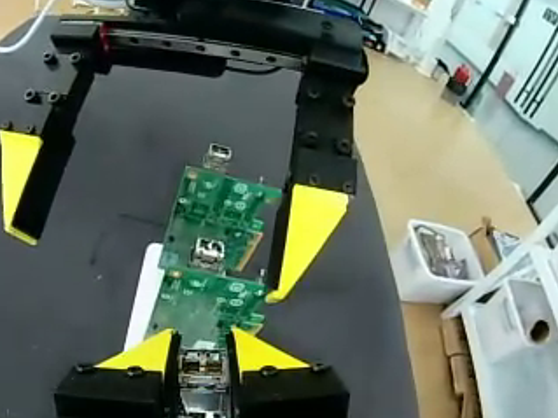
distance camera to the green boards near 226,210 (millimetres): 254
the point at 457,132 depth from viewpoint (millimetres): 3064
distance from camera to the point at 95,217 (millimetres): 341
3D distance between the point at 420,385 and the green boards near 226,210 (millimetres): 1364
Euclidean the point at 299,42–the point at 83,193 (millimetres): 311
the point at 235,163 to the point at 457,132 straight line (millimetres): 3164
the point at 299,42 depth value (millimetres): 135
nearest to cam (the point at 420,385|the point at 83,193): point at 83,193
